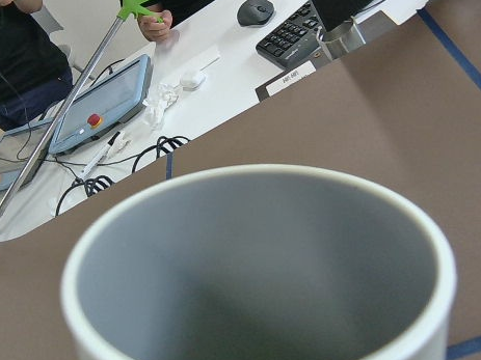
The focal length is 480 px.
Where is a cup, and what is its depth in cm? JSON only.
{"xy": [263, 272], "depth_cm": 16.0}
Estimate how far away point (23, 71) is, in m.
1.681
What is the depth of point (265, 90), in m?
0.760
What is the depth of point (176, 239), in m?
0.147
